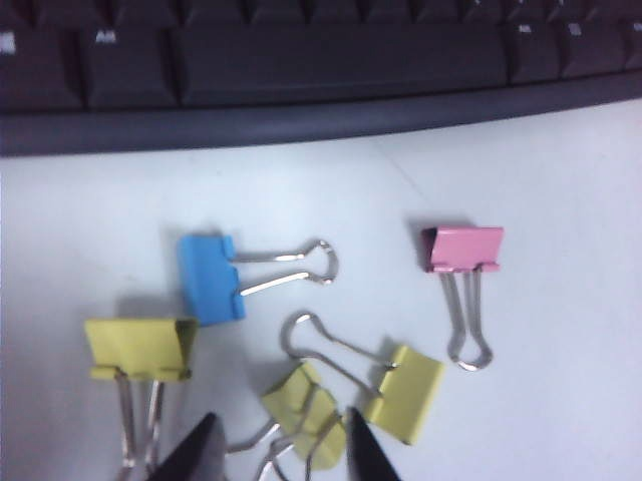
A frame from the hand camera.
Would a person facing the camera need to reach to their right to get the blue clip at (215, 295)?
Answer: Yes.
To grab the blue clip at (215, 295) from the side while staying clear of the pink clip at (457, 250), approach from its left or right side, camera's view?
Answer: Left.
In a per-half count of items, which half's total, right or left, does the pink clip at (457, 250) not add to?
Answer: Left.
